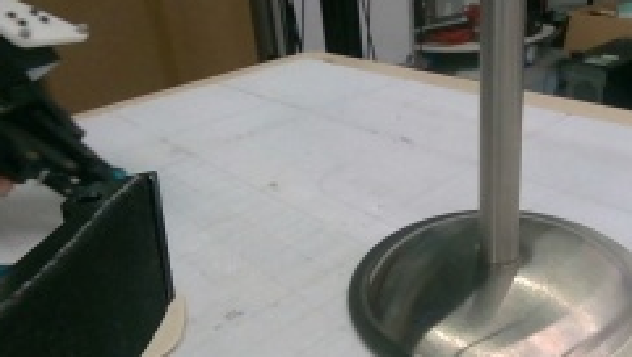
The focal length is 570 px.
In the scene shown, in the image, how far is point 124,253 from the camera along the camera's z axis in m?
0.08

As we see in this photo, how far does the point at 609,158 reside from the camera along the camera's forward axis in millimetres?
378

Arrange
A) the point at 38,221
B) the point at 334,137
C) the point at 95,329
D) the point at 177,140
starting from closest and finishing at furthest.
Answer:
the point at 95,329, the point at 38,221, the point at 334,137, the point at 177,140

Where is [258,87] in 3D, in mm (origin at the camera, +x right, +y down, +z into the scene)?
(-63, -103, 654)

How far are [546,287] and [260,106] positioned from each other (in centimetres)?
38.7

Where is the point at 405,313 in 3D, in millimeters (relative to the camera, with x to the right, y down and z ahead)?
(41, 61, 254)

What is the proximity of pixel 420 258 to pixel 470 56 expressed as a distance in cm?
284.3

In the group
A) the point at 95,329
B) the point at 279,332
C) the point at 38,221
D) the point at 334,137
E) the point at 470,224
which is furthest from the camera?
the point at 334,137

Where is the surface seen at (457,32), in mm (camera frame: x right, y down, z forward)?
(764, -781, 2984)

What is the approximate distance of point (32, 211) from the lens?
0.42 metres

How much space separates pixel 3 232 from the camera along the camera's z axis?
0.39 m

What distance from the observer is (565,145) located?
1.340 feet

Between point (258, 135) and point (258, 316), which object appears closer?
point (258, 316)

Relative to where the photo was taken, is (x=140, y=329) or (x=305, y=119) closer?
(x=140, y=329)

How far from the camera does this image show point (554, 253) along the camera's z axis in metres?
0.27

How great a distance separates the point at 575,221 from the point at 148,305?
28.3 cm

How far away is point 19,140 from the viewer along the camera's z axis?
1.138 ft

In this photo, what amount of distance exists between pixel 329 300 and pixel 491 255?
0.08 meters

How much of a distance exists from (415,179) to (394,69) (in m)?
0.30

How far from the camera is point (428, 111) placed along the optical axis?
1.683 ft

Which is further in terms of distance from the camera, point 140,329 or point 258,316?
point 258,316

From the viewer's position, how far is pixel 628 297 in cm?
24.2

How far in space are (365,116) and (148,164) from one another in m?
0.19
